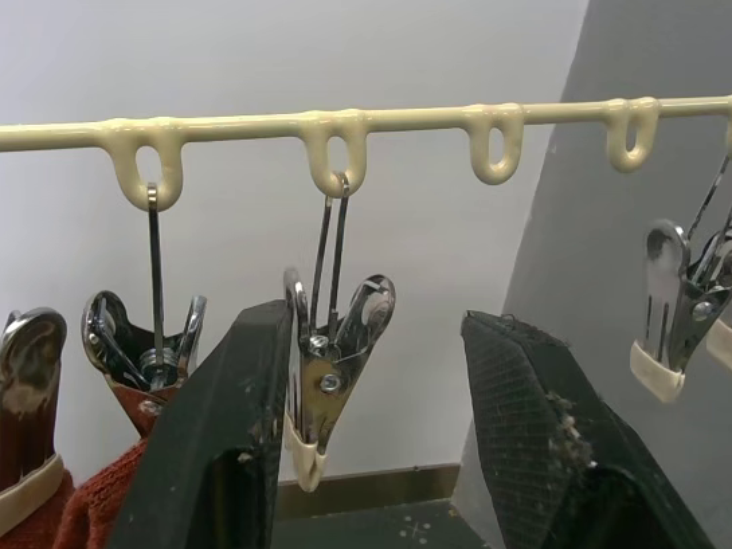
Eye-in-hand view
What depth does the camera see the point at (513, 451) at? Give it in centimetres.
Around 7.7 cm.
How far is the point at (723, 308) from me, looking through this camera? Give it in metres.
Around 0.200 m.
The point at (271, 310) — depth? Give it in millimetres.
Around 93 mm.
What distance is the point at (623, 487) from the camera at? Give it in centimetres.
Around 6.2 cm.
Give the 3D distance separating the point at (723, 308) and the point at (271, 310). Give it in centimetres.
Around 18.4 cm.
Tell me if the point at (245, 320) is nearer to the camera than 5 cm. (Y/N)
N.
